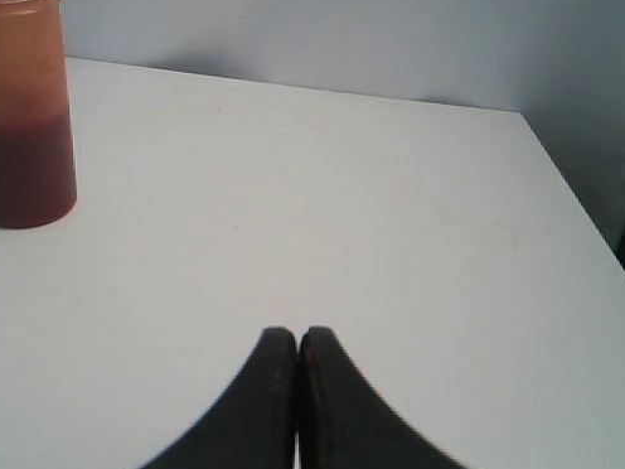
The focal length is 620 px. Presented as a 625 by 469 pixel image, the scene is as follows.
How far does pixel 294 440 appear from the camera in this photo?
10.3 cm

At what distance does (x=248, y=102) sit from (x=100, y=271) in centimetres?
31.4

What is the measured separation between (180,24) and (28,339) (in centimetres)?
44.1

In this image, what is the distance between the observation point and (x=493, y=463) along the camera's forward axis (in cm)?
32.0

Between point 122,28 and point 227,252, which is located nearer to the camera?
point 227,252

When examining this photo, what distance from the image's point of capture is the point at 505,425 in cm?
34.1

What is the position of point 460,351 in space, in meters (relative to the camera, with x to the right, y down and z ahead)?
(0.090, 0.071, 0.385)

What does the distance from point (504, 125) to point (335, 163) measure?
23.4 cm

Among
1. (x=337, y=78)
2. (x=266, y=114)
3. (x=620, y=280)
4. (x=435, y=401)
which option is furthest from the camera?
(x=337, y=78)

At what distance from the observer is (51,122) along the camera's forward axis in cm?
40.3

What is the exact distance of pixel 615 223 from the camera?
764 millimetres

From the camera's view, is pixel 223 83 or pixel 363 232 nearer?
pixel 363 232

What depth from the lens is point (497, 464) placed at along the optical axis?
0.319 meters

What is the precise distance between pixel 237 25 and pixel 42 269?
0.391m

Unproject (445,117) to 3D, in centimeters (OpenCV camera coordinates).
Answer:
(14.6, -12.8, 69.0)

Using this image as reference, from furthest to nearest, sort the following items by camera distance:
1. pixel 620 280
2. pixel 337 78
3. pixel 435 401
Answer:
pixel 337 78
pixel 620 280
pixel 435 401

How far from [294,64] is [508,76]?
23.7 cm

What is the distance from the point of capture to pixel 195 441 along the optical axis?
0.244 ft

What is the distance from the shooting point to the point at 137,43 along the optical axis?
2.250 feet

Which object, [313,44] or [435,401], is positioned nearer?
[435,401]

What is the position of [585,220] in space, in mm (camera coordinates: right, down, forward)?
(232, -12, 542)

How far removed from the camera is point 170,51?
0.693 metres

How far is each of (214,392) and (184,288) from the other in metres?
0.088
